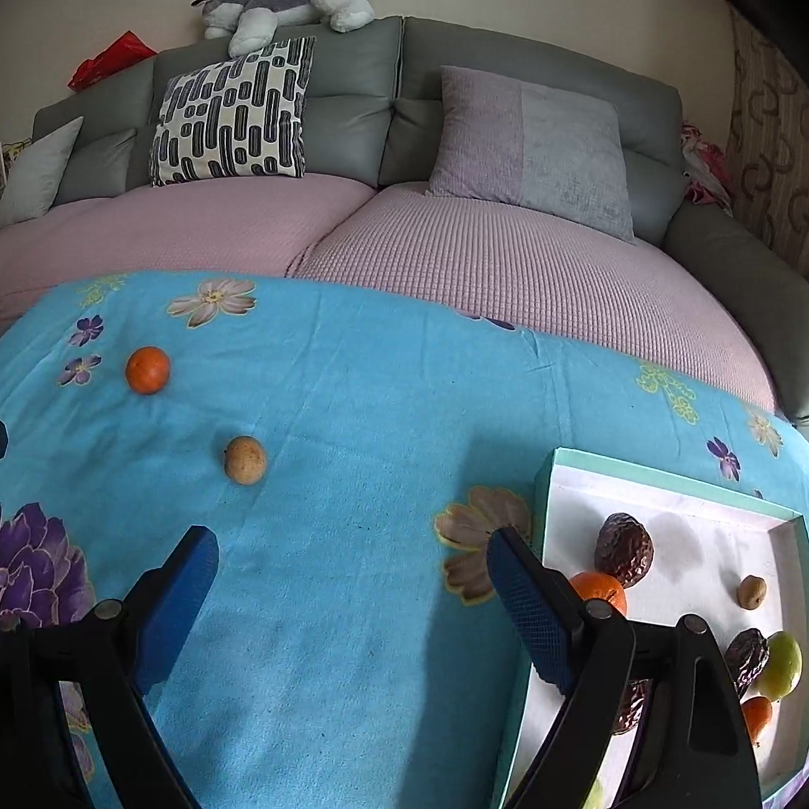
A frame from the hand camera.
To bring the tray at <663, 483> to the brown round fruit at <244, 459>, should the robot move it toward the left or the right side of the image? left
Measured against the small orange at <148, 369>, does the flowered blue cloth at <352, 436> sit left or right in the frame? right
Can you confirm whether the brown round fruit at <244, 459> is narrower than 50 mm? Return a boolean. true
